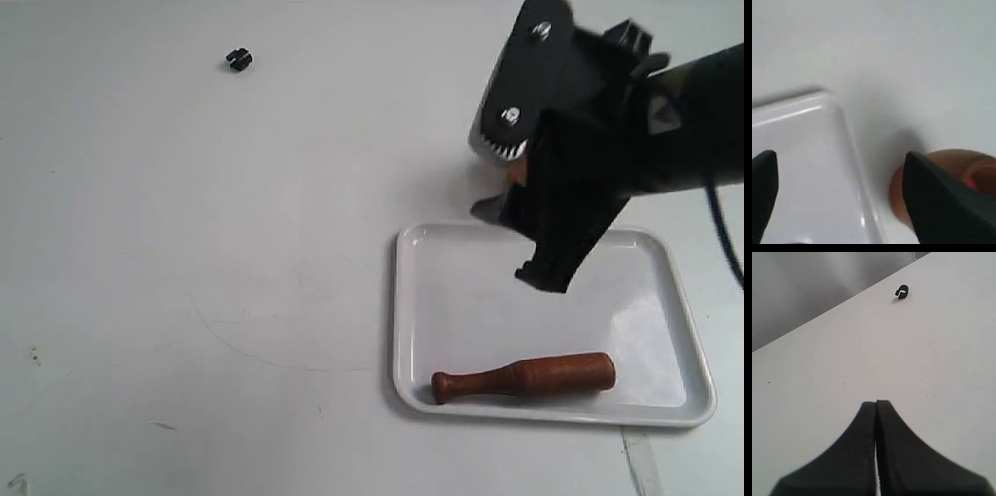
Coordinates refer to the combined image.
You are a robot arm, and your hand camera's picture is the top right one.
Query: If we only count the gripper's forward direction, how far is the brown wooden mortar at (960, 161) from the fingertips (mm)?
Result: About 104 mm
Query: do i go right to grab the brown wooden mortar at (960, 161)? True or false?
Result: True
